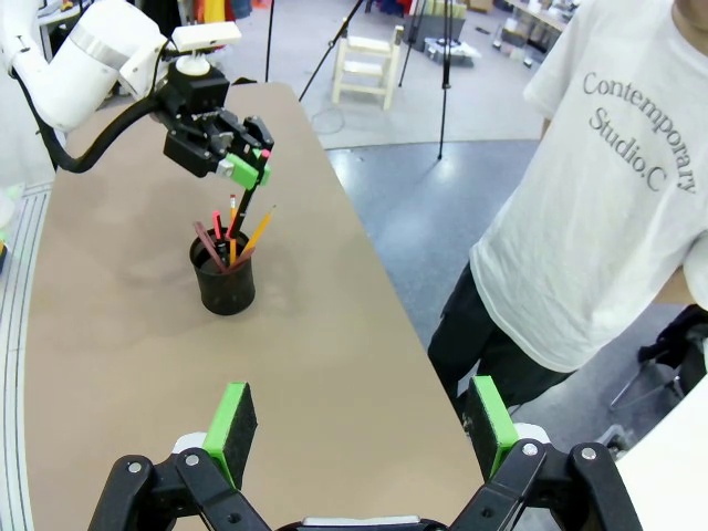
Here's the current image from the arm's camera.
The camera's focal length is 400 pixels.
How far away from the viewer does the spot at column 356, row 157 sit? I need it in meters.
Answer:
2.364 m
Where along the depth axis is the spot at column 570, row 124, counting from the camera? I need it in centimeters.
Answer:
50.1 cm
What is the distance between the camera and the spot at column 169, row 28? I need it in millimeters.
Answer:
1505 mm
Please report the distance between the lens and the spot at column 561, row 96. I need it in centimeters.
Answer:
53.9 cm
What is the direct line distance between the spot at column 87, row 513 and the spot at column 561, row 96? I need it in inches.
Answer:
35.4 in
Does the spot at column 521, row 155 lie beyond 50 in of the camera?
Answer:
yes
